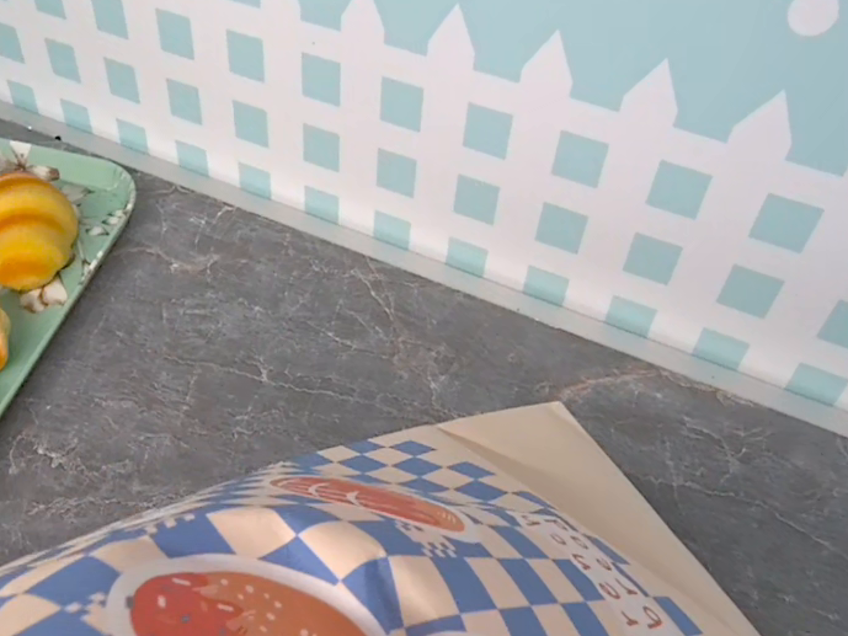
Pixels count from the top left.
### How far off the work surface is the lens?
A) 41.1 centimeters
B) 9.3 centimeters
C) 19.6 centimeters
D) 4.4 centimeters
A) 41.1 centimeters

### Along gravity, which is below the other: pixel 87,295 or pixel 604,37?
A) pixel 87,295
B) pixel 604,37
A) pixel 87,295

